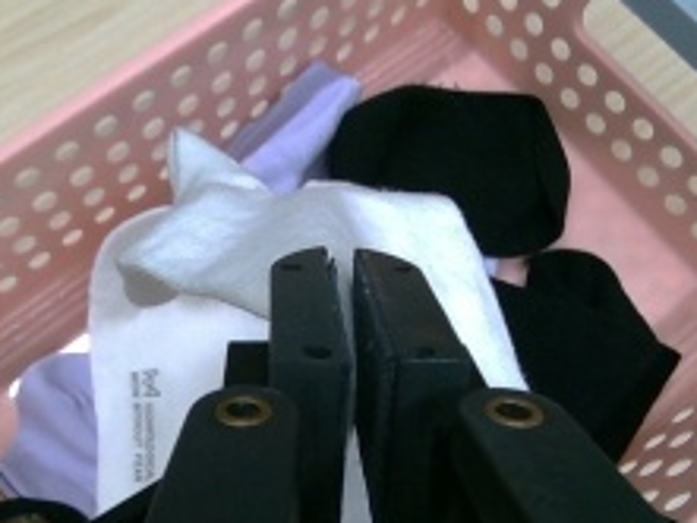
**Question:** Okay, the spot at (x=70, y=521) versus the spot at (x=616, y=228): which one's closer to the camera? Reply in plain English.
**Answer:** The spot at (x=70, y=521) is closest.

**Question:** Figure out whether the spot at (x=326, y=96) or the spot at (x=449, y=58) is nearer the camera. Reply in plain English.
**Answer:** The spot at (x=326, y=96) is closer to the camera.

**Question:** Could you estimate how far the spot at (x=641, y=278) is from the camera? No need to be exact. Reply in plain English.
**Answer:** I'd estimate 0.29 metres.

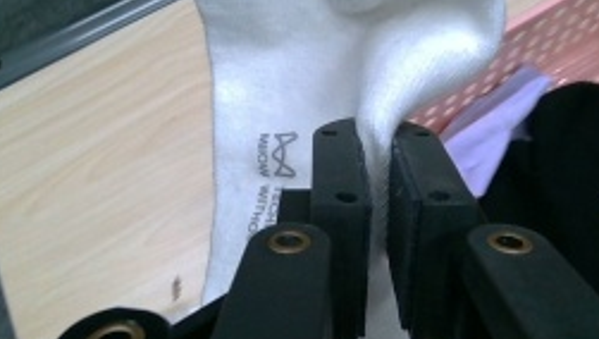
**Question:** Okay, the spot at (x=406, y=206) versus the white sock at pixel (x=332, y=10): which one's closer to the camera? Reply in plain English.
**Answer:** The spot at (x=406, y=206) is closest.

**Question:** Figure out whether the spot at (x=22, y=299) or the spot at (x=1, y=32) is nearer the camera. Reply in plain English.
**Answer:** The spot at (x=22, y=299) is closer to the camera.

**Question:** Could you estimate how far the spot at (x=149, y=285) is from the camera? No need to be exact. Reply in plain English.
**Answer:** I'd estimate 0.36 metres.

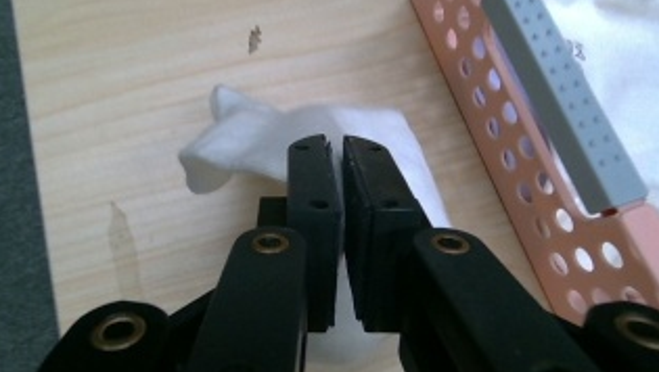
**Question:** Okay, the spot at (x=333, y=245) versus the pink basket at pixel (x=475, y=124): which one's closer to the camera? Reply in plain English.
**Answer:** The spot at (x=333, y=245) is closest.

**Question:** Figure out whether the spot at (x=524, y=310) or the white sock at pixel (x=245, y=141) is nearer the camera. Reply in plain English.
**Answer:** The spot at (x=524, y=310) is closer to the camera.

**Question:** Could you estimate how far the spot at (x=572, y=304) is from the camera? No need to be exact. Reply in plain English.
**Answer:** I'd estimate 0.18 metres.

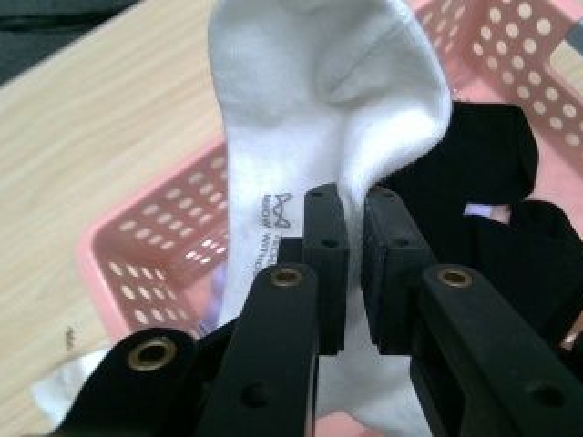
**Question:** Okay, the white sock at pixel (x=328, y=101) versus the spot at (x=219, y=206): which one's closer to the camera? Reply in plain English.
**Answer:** The white sock at pixel (x=328, y=101) is closest.

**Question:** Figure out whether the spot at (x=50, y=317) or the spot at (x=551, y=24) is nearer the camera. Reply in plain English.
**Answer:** The spot at (x=551, y=24) is closer to the camera.

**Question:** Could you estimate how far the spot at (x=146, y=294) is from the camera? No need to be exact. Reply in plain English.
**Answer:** I'd estimate 0.23 metres.

